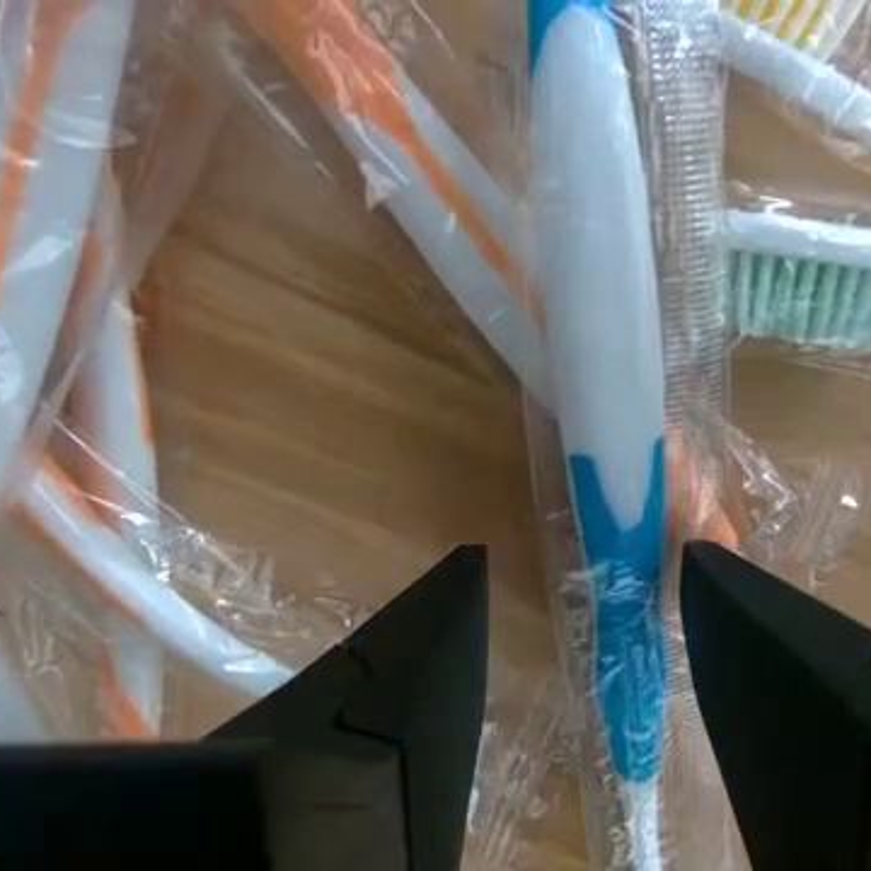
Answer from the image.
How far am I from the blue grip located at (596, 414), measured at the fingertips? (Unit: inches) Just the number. 0.9
